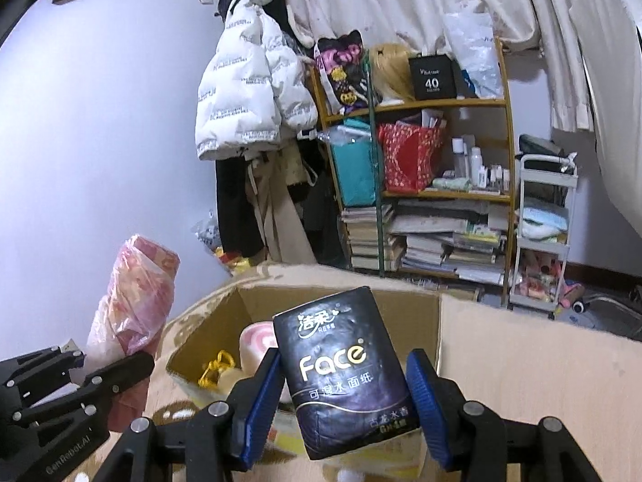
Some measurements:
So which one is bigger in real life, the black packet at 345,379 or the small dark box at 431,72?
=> small dark box
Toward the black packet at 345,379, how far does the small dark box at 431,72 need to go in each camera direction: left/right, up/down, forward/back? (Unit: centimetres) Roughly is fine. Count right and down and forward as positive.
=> (-28, 72, -58)
